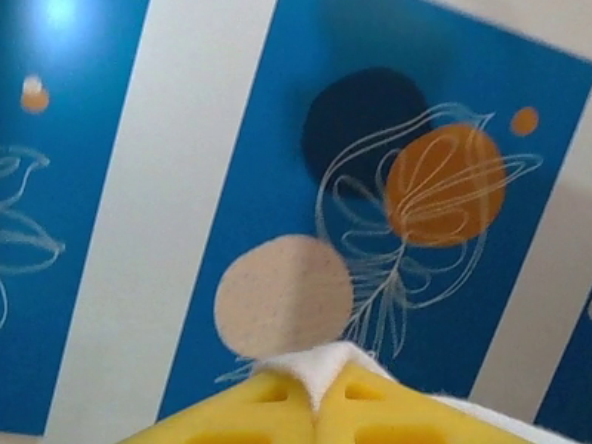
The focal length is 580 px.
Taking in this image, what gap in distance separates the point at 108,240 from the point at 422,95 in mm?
388

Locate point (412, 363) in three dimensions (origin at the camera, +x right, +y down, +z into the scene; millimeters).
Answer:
(155, 186, 786)

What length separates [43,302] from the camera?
2.137 feet

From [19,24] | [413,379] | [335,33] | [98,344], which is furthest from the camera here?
[413,379]

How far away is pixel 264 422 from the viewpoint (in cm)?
7.5

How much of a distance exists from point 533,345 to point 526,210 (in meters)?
0.21

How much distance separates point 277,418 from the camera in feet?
0.25

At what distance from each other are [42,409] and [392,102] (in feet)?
1.77

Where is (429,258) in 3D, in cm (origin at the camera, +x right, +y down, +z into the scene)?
(16.9, 4.5, 73.7)

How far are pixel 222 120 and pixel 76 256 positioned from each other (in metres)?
0.22

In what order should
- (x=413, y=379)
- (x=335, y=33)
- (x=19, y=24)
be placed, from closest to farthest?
(x=19, y=24) → (x=335, y=33) → (x=413, y=379)

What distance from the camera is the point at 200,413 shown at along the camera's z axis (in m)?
0.08

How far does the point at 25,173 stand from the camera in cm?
59.9

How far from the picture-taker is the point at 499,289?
776 mm

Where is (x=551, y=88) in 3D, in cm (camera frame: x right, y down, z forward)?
(31.3, -16.4, 69.4)

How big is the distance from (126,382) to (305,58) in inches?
16.95

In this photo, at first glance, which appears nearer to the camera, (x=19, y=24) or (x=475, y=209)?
(x=19, y=24)

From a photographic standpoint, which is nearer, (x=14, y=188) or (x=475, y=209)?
(x=14, y=188)

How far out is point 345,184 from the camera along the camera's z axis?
2.227 feet

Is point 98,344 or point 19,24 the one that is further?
point 98,344

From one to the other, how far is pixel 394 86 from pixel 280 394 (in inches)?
23.83

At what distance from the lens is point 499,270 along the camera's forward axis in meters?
0.77

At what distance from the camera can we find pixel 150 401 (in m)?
0.72
